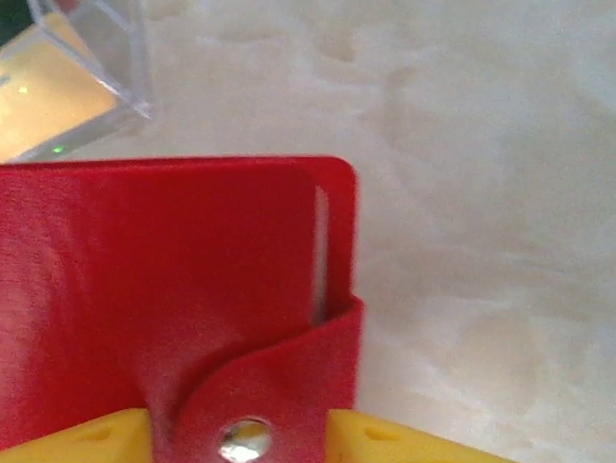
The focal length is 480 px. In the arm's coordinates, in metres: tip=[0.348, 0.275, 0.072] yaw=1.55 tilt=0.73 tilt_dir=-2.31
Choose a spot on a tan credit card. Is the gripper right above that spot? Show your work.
Tan credit card: at (16, 93)
Where the gripper would land: (240, 433)
Error right in the image ≈ -0.121 m
Error up in the image ≈ 0.097 m
Image right, in the arm's axes = (cos(yaw), sin(yaw)) = (cos(1.55), sin(1.55)) = (0.021, 1.000)
Image up, in the arm's axes = (-sin(yaw), cos(yaw)) = (-1.000, 0.021)
Move = error right × image right + error up × image up = -0.121 × (0.021, 1.000) + 0.097 × (-1.000, 0.021) = (-0.100, -0.119) m
Target = tip + move = (0.348, 0.275) + (-0.100, -0.119) = (0.248, 0.156) m
Distance to move = √((-0.100)² + (-0.119)²) = 0.155 m
Lined up (within 0.02 m)? 0.155 ≥ 0.02, so no
